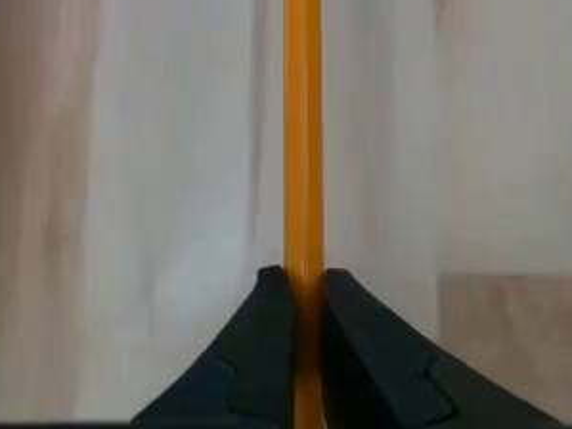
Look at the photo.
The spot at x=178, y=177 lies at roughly 6.1 inches from the camera.
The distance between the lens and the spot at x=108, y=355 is 6.1 inches.
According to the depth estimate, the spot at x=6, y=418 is 6.2 inches from the camera.
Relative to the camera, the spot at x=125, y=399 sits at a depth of 6.0 inches.
